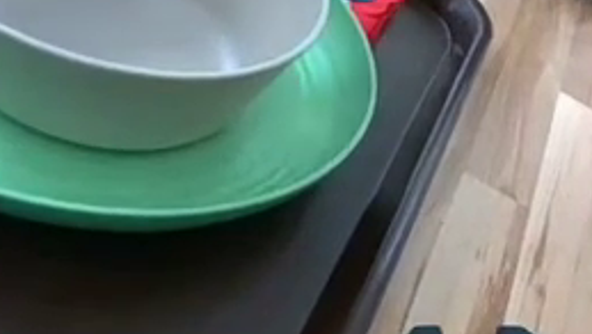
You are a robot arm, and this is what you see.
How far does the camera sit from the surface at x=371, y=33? 45.9cm.
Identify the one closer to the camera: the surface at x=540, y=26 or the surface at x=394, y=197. The surface at x=394, y=197.
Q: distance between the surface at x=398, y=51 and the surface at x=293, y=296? 22.0cm.
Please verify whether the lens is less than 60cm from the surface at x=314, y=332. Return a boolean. True
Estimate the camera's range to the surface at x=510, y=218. 39.2cm.
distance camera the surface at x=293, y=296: 30.4cm.
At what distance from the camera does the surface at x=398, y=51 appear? 47.2cm.
